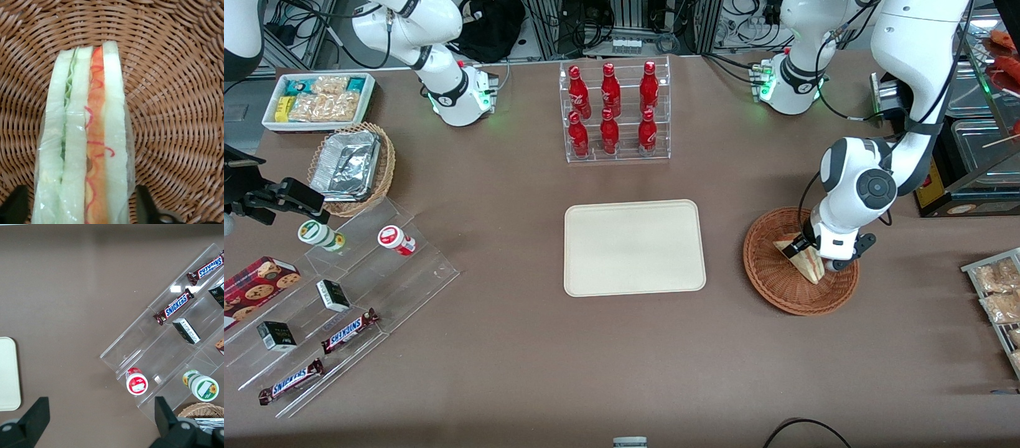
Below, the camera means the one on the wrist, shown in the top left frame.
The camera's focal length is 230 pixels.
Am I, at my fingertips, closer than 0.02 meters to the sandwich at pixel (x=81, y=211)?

no

